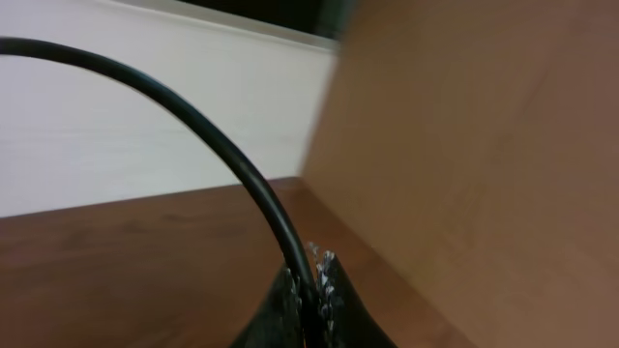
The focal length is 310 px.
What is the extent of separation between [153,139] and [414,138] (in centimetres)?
52.0

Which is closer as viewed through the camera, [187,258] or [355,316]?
[355,316]

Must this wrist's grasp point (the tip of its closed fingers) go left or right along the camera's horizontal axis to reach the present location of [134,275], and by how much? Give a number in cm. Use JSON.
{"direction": "left", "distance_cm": 28.3}

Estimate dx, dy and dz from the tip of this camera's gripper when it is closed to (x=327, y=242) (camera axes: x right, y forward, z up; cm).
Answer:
(5.0, 65.8, -13.2)

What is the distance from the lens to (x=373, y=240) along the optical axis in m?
0.748

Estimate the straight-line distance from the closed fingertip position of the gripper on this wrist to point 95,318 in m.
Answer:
0.480

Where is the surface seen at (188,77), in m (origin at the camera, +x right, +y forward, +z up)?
(-0.222, 0.585, 0.178)

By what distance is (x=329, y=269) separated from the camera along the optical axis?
8.6 cm

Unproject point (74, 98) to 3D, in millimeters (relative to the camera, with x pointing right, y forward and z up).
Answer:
(-363, 487, 117)

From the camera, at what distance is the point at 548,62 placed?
18.49 inches

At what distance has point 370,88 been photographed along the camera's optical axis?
27.92 inches

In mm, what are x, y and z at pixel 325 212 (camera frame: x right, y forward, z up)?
(51, 855, -107)

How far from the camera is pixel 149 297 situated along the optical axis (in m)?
0.488

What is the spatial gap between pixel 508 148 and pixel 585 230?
15.9 centimetres

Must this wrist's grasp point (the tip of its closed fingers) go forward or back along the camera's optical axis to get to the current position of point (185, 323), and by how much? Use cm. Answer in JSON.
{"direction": "forward", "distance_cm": 37.5}

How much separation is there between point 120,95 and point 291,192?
50.2 centimetres

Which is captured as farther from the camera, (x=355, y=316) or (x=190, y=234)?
(x=190, y=234)

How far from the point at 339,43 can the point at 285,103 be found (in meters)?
0.198

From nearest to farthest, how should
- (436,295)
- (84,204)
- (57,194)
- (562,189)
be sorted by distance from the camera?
(562,189) → (57,194) → (84,204) → (436,295)

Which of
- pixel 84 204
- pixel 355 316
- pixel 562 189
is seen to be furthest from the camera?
pixel 84 204

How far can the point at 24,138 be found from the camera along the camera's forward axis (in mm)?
475

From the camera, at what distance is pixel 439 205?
62.0 cm

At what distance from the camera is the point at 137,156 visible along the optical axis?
0.603 m

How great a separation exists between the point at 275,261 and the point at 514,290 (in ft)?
1.434

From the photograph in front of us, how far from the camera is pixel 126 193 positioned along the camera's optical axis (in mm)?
629

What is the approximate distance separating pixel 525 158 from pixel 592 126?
9.1 centimetres

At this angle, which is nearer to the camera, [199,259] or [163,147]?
[199,259]
